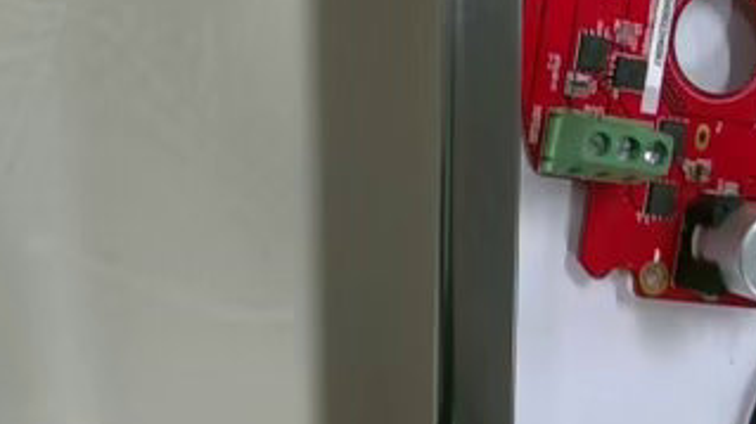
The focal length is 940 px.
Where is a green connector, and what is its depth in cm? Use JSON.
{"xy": [567, 143], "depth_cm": 14.3}
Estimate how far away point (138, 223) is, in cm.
13.1
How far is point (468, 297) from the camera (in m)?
0.122
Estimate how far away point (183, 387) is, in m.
0.138
